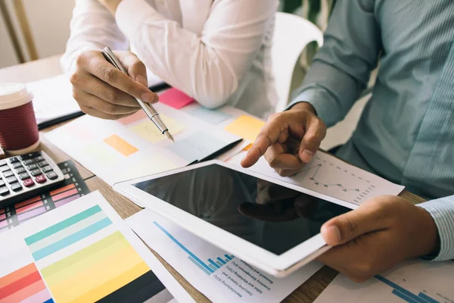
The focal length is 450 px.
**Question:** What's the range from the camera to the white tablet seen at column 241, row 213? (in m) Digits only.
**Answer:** 0.418

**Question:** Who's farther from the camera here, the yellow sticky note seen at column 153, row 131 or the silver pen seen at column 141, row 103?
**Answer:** yellow sticky note

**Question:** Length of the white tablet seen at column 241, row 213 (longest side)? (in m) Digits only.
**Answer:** 0.207

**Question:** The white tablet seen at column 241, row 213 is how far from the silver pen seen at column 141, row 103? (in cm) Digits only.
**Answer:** 19.8

